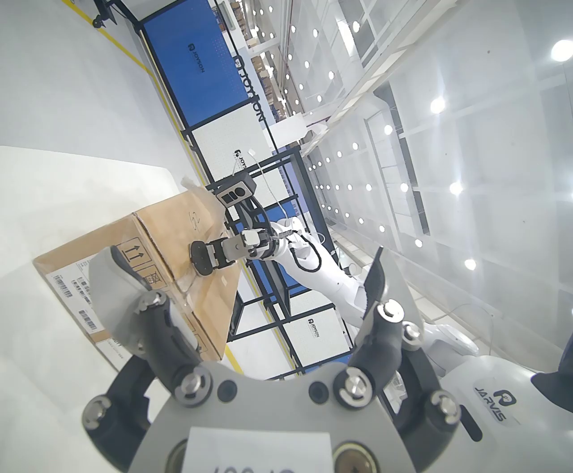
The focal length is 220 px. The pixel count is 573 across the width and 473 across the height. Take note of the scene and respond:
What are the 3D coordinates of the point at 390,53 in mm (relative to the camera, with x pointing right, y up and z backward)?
(1893, 3046, -3273)

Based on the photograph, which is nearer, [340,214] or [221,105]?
[221,105]

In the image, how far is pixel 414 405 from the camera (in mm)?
66

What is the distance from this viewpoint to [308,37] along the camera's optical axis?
4.609 m

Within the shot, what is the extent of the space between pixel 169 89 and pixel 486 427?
12.621 feet

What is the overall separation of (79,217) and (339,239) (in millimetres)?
6607

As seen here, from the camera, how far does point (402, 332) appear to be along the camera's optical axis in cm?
7.8

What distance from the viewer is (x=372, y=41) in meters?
3.534

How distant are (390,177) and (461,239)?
191.7cm

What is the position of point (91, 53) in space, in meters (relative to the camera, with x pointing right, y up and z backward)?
(-1.464, 1.496, -1.538)

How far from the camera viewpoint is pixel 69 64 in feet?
4.169

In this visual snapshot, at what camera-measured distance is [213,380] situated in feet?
0.205

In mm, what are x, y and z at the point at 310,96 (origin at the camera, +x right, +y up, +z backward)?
(941, 3695, -5394)

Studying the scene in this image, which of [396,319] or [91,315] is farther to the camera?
[91,315]

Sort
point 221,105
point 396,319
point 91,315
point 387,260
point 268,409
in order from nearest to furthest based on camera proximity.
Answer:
point 268,409, point 396,319, point 387,260, point 91,315, point 221,105

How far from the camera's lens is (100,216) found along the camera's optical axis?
391 mm

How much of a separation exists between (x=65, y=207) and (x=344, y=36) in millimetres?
5379

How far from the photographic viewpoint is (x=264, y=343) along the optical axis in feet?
9.103

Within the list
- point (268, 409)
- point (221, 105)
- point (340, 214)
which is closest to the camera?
point (268, 409)

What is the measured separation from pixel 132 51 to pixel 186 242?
3.297 metres

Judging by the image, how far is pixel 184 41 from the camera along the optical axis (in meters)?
2.637

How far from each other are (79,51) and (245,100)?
1.842 metres

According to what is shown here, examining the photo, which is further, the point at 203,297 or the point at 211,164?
the point at 211,164
